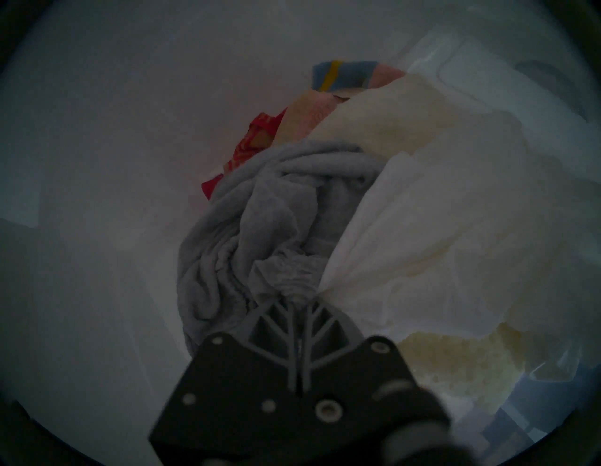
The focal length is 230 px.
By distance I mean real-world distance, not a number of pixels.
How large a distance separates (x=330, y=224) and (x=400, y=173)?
0.055 m

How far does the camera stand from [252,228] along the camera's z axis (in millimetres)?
140

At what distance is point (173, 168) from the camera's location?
36.4 centimetres

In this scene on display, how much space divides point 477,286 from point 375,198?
0.080 meters

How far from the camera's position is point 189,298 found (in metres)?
0.139

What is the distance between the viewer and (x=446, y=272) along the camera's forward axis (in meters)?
0.127

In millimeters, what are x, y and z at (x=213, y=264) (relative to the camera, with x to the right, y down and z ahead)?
(-55, 21, 145)

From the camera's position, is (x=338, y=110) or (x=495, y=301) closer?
(x=495, y=301)

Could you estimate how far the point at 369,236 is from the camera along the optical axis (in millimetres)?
135

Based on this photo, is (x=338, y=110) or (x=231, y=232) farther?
(x=338, y=110)

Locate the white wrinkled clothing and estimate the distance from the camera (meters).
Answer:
[423,227], 0.133 meters

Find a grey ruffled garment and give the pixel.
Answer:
(244, 234)

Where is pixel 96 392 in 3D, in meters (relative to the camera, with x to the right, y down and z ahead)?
(-0.204, 0.161, 0.173)

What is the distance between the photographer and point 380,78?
0.700 ft

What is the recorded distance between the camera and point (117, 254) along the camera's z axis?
0.373 meters

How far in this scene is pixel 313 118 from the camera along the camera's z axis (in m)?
0.227

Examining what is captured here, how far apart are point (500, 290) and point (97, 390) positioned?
0.351 meters

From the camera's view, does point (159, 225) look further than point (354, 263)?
Yes

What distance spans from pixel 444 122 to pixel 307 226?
14.6 cm
